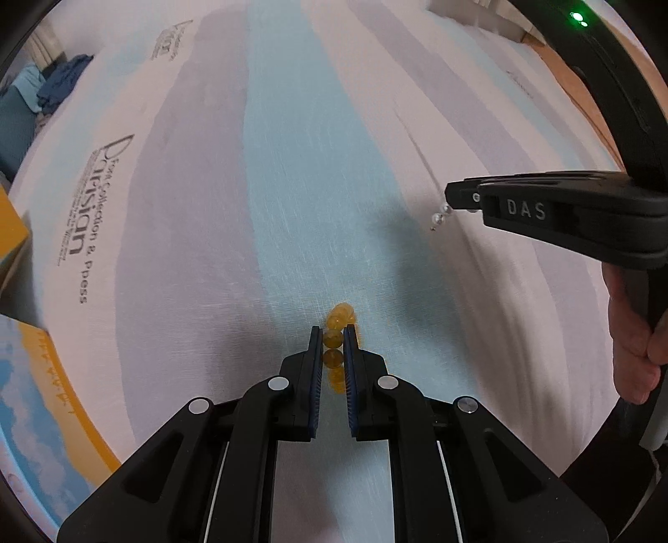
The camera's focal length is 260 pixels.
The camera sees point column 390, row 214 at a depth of 0.228m.
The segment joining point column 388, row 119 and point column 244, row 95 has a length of 0.208m.
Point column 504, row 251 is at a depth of 0.226m.
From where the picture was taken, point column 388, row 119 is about 0.287m away.
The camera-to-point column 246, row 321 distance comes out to 0.183m.
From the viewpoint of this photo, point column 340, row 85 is 0.312m away.
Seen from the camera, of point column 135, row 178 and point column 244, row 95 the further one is point column 244, row 95.
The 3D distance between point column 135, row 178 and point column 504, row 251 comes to 0.425m.
